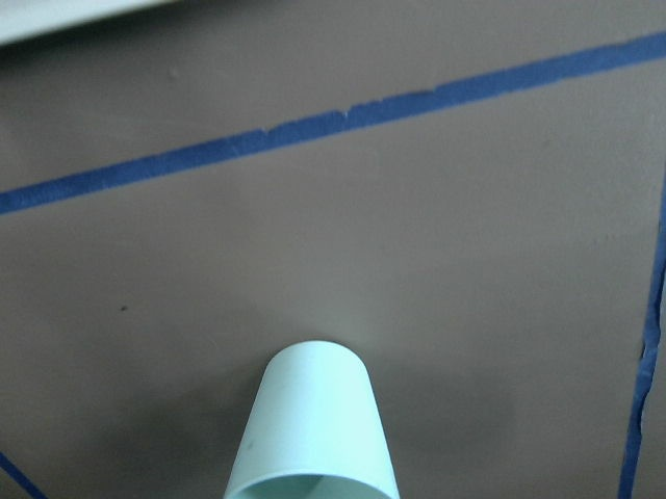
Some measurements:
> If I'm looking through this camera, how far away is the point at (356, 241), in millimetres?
Approximately 224 millimetres.
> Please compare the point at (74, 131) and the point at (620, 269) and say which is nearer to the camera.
The point at (74, 131).
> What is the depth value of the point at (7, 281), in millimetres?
Approximately 235 millimetres.
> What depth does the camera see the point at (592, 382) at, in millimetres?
Approximately 275 millimetres.
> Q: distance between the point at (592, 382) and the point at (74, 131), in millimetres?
Approximately 292 millimetres.
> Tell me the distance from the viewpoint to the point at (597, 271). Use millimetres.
Approximately 235 millimetres.
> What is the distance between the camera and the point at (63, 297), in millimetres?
Approximately 240 millimetres.
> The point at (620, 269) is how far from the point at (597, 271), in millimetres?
Approximately 11 millimetres.
